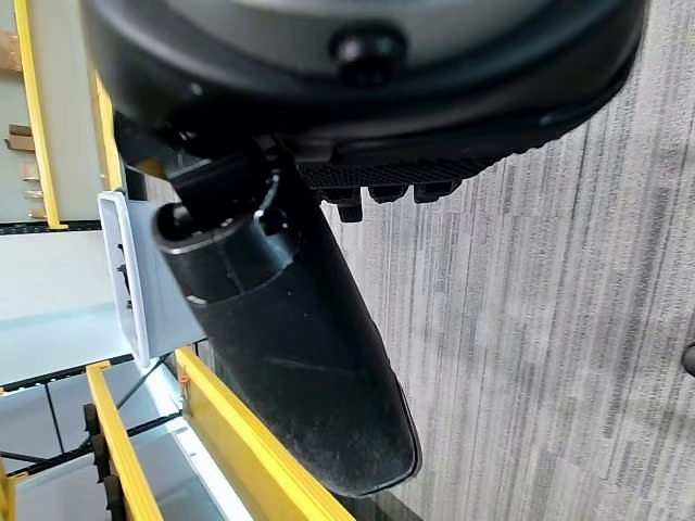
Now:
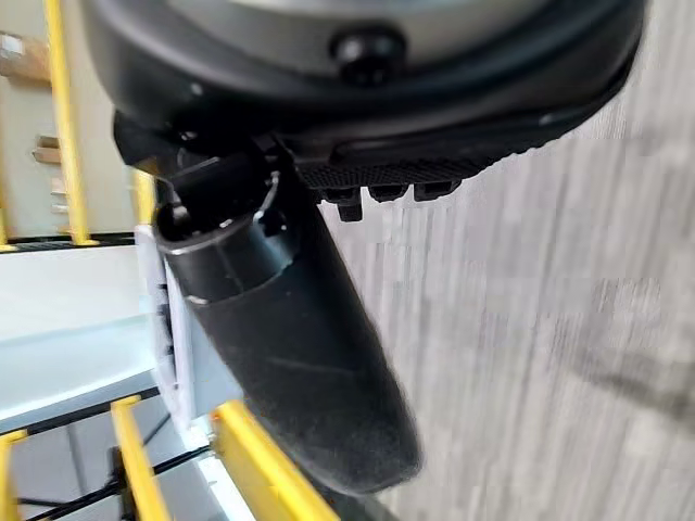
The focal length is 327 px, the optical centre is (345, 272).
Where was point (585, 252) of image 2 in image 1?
hidden
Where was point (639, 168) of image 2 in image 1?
hidden
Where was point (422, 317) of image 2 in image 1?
hidden
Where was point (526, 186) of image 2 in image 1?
hidden
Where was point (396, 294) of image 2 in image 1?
hidden
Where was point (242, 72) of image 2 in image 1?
on the gripper
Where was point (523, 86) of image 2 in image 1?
on the gripper
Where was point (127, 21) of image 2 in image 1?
on the gripper
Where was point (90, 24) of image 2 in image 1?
on the gripper
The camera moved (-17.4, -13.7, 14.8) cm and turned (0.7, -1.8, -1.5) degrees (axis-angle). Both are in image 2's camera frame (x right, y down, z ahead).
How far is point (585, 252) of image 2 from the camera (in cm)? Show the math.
In image 1: hidden, so can't triangulate
Estimated depth ≈ 55.8 cm
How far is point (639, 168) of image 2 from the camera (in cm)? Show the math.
In image 1: hidden, so can't triangulate
Estimated depth ≈ 49.1 cm
